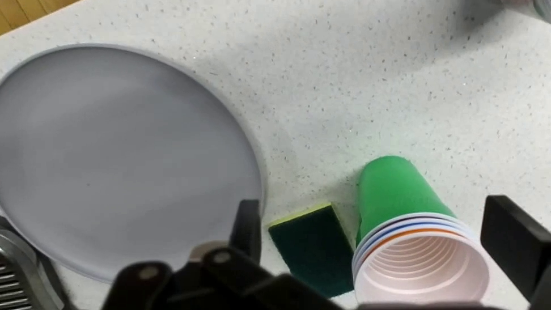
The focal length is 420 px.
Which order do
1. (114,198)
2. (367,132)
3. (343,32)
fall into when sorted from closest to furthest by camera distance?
(343,32)
(367,132)
(114,198)

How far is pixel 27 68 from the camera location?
356mm

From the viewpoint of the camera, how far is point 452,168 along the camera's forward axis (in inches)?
15.43

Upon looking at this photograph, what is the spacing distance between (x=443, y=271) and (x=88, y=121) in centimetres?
33.0

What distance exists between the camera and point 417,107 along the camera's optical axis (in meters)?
0.368

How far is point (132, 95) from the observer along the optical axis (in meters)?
0.375

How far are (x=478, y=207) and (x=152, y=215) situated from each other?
333 mm

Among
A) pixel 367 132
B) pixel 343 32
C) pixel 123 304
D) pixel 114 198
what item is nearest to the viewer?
pixel 123 304

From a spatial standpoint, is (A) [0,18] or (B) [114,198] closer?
(B) [114,198]

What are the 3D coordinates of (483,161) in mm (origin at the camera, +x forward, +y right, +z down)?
(387, 197, 6)

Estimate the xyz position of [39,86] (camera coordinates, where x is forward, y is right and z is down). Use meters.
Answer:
(0.369, -0.202, -0.058)

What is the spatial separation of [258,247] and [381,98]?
0.258 m

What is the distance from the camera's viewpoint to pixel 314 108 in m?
0.374

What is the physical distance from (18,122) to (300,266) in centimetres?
29.9

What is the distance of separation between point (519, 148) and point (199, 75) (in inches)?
11.77

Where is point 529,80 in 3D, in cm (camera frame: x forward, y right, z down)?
(35.0, 21.8, -6.4)

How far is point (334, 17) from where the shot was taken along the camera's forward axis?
340 millimetres

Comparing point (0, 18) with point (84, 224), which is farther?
point (0, 18)

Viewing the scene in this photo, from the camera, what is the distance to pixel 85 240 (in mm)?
450

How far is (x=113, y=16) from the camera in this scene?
1.145ft

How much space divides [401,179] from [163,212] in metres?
0.242

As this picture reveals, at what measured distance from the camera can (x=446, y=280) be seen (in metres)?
0.305

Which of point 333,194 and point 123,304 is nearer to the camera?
point 123,304
